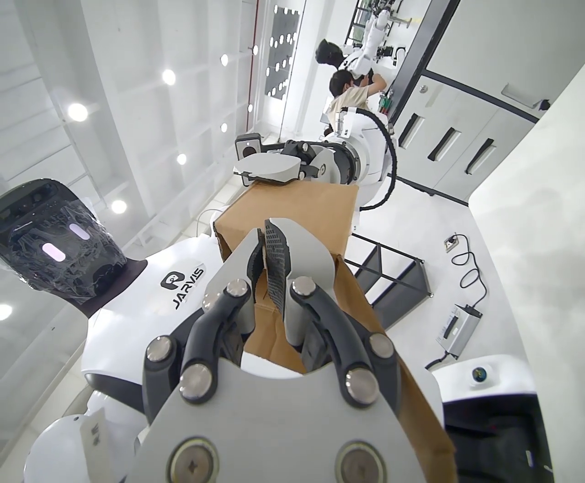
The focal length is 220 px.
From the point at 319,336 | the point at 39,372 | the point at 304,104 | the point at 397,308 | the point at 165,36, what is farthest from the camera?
the point at 304,104

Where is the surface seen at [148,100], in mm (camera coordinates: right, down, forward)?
(-2493, -2536, 4033)

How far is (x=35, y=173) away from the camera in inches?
123.95

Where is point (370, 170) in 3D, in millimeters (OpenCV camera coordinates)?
(130, -95, 318)

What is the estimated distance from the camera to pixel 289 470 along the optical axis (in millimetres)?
44

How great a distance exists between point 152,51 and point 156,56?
4.06 inches

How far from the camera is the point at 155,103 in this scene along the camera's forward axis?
13.715ft

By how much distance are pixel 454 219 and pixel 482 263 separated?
0.532 meters

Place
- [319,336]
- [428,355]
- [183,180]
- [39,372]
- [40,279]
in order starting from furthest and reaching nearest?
[183,180] → [39,372] → [428,355] → [40,279] → [319,336]

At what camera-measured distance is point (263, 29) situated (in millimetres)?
5704

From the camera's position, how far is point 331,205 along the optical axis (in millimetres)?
150

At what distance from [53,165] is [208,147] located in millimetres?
3180

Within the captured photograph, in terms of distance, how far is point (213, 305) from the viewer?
0.082 meters

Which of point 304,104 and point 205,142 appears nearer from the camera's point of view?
point 205,142

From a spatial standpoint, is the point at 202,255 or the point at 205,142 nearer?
the point at 202,255

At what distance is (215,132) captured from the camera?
5.834 meters

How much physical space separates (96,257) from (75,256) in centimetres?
3.0

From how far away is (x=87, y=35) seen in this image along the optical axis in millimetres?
2946

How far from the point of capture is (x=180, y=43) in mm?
4207

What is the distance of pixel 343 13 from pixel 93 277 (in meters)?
7.458

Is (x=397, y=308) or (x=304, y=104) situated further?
(x=304, y=104)

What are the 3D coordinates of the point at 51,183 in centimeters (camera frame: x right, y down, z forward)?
(-39.1, -9.0, 36.0)

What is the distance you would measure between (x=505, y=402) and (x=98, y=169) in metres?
5.379
